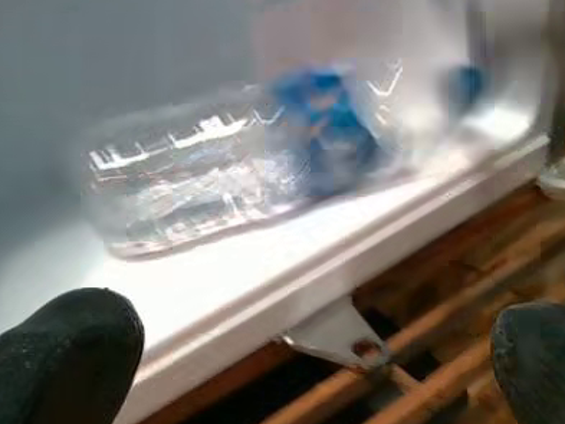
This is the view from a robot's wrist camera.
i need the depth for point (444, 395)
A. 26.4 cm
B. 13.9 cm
A
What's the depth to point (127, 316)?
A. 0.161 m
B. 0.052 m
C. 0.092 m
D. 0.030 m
C
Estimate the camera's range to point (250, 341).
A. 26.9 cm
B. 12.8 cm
A
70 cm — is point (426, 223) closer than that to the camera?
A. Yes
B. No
A
